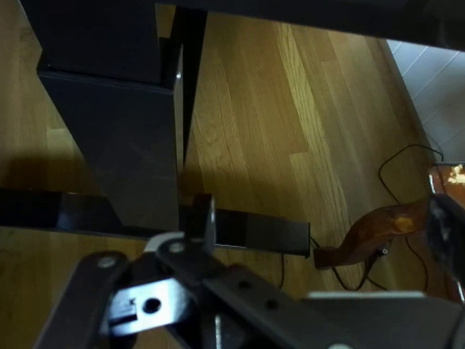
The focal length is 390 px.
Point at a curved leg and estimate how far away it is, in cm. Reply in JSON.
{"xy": [386, 225], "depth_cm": 56.5}
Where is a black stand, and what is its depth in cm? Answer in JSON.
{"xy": [128, 140], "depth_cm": 38.8}
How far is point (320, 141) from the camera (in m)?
1.041
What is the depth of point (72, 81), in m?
0.299
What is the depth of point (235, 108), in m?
1.046
